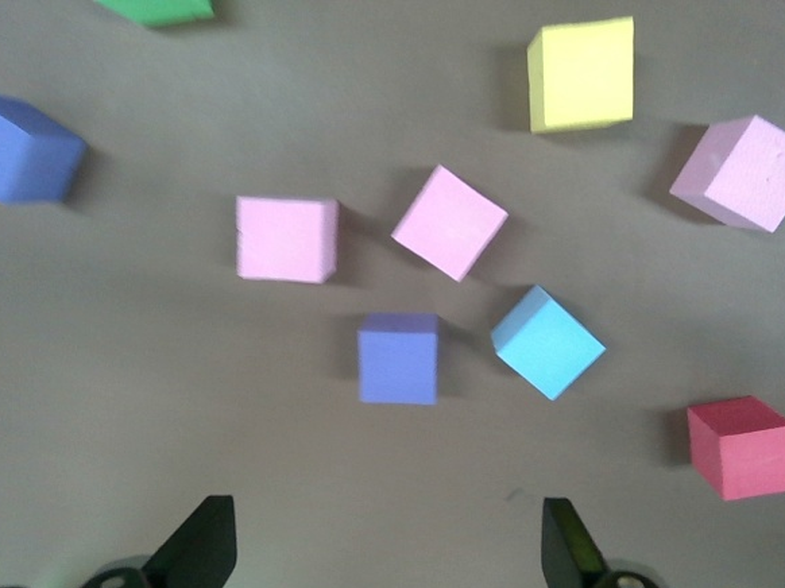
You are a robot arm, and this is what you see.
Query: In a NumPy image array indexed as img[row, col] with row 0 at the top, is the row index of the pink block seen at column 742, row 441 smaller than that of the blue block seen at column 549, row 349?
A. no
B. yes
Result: A.
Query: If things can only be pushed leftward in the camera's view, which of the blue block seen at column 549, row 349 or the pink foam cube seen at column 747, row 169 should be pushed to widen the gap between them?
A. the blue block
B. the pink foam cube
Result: A.
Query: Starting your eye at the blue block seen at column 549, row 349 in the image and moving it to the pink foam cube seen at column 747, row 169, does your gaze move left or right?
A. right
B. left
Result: A.
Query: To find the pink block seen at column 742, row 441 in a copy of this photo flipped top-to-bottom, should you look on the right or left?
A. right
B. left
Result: A.
